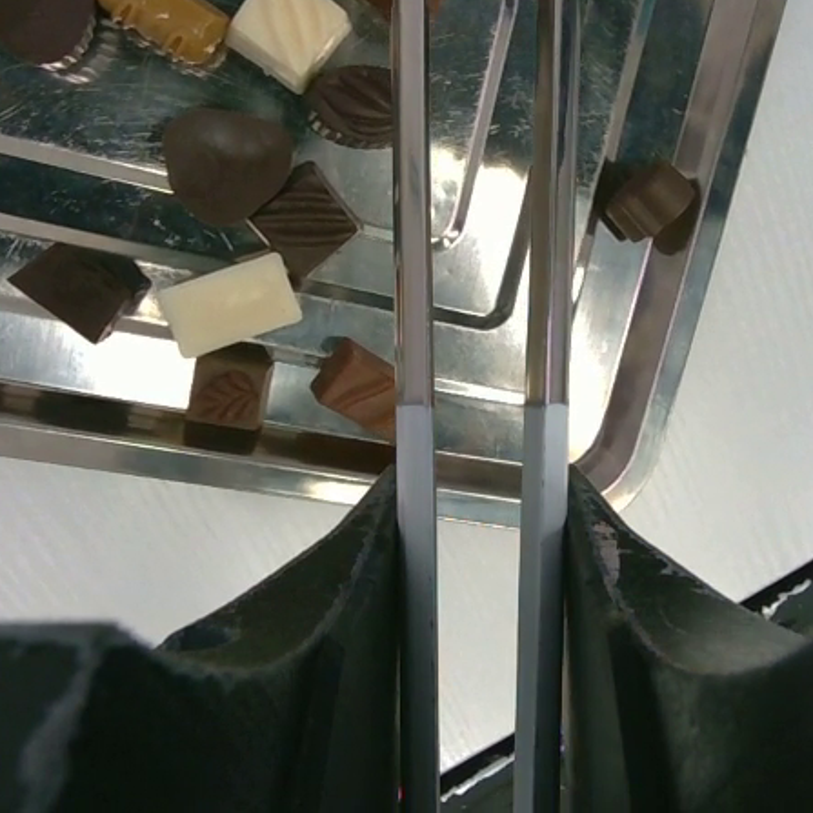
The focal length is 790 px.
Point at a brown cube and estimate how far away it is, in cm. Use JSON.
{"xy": [355, 381], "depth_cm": 23.9}
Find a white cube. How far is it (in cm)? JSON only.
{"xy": [291, 26], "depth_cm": 21.3}
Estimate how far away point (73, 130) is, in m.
0.221
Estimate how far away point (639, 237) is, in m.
0.256
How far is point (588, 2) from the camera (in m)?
0.248
